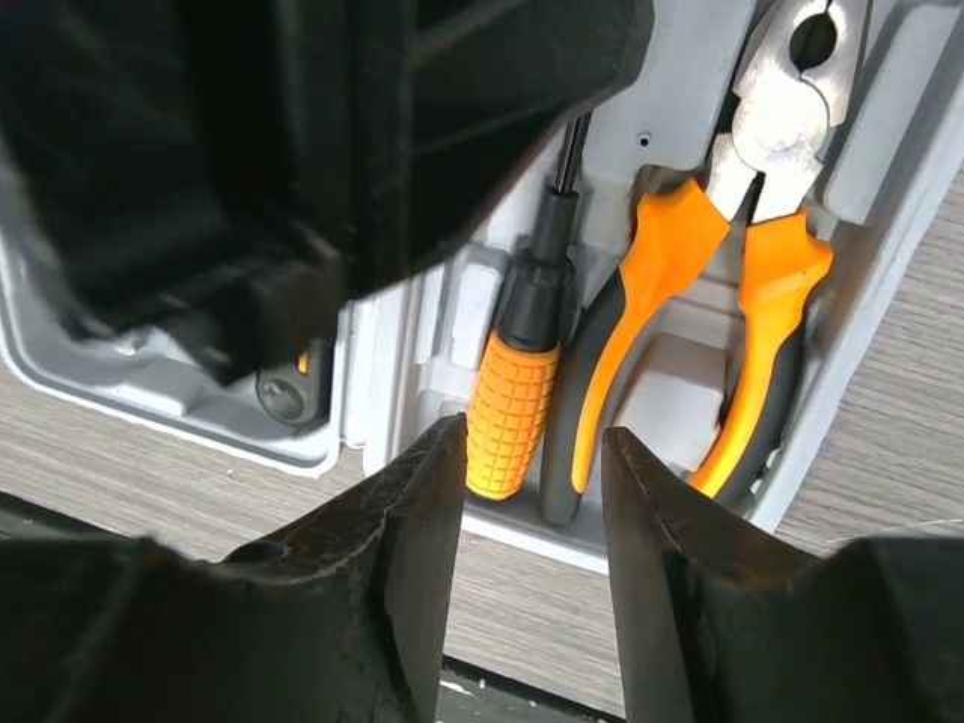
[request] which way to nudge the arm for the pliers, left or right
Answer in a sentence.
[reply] To center on the pliers, the arm must translate right.
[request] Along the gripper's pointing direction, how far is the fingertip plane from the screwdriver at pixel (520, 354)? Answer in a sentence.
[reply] Along the tool axis, the screwdriver at pixel (520, 354) sits beyond the tool tip by 2.9 centimeters.
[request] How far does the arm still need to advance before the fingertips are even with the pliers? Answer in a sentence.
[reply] Depth-wise, along the approach, the pliers lies in front of the fingers by 4.9 centimeters.
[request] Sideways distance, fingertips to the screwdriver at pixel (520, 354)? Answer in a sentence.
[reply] Compared with the fingertips, the screwdriver at pixel (520, 354) sits off to the side by 0.3 centimeters left.
